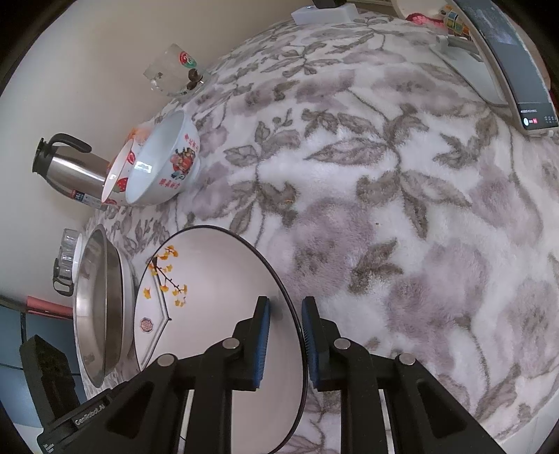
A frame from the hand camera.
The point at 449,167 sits 3.8 in from the camera.
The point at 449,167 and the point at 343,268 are 3.8 in apart.
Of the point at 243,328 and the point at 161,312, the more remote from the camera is the point at 161,312.
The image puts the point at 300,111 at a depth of 6.4 in.
